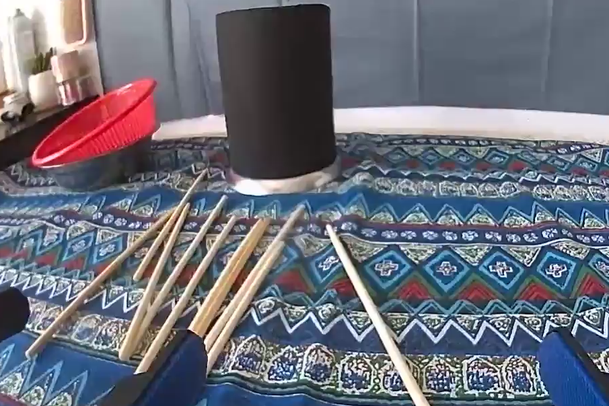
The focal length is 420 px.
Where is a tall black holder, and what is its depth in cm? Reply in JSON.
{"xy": [273, 52], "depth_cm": 31.8}
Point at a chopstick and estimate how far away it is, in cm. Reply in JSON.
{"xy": [419, 398], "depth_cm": 16.1}
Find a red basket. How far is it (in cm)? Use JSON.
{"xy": [120, 119], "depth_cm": 36.7}
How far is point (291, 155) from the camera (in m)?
0.362
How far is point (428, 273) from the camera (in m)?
0.252
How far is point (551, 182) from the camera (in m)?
0.367
